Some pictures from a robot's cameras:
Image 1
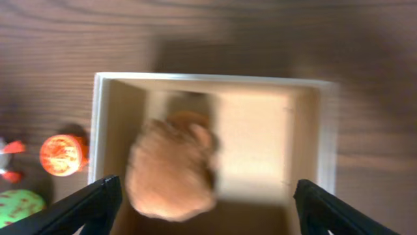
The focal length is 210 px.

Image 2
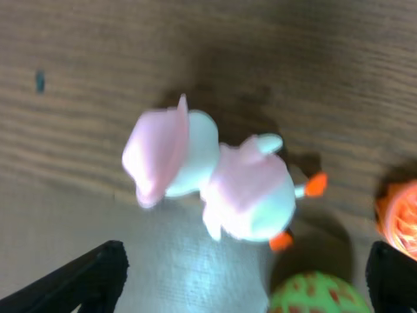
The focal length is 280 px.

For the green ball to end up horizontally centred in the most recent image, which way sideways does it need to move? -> Left.
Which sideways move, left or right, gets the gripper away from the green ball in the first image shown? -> Right.
